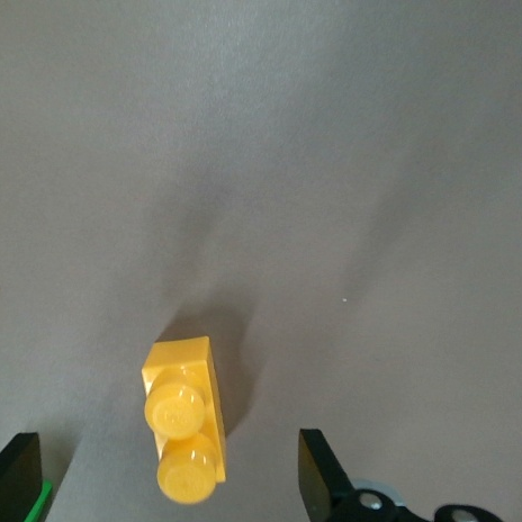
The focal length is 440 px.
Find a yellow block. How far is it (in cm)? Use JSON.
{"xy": [181, 410], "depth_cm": 18.6}
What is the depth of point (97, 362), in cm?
23.8
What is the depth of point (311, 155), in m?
0.215
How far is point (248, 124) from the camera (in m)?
0.214
